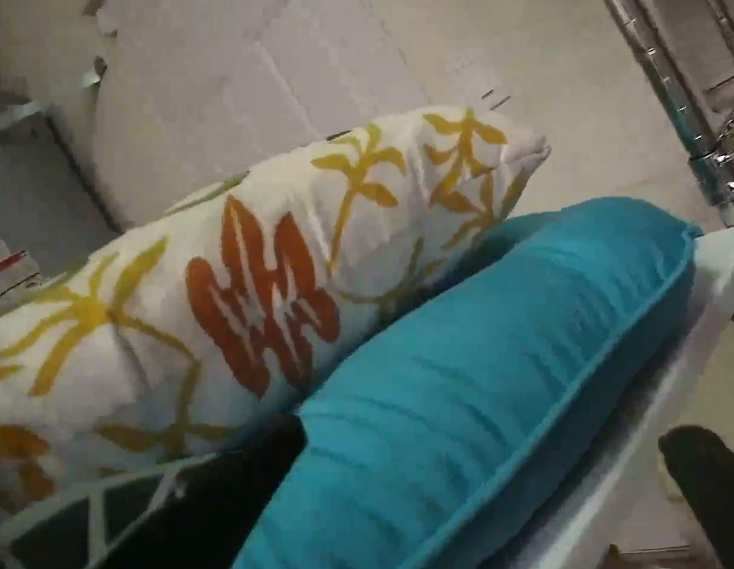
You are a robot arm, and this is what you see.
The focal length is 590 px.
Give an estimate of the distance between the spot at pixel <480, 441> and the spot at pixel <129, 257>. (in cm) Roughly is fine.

14 cm.

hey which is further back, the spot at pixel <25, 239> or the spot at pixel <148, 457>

The spot at pixel <25, 239>.

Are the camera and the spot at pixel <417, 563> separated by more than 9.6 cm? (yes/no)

Yes.

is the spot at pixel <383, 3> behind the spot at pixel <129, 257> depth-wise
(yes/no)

Yes.

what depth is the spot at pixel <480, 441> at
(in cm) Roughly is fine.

20 cm.

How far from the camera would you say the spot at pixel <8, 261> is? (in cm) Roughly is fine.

168 cm.

